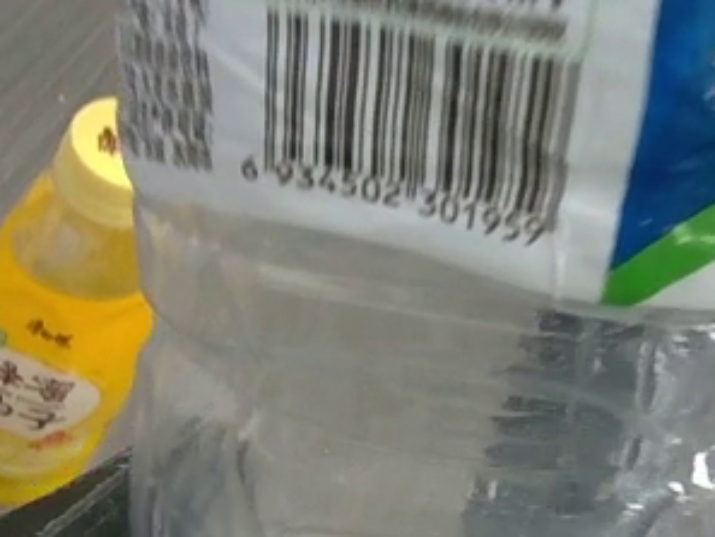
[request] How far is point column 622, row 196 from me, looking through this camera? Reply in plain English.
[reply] The camera is separated from point column 622, row 196 by 61 millimeters.
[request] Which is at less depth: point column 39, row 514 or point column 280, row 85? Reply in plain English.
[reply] Between point column 39, row 514 and point column 280, row 85, the lens is nearest to point column 280, row 85.
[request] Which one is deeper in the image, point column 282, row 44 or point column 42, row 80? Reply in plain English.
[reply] In this photo, of point column 42, row 80 and point column 282, row 44, the more distant one is point column 42, row 80.
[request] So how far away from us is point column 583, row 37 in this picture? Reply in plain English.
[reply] Point column 583, row 37 is at a depth of 57 millimeters.
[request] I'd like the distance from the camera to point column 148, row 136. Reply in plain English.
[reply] The depth of point column 148, row 136 is 74 millimeters.
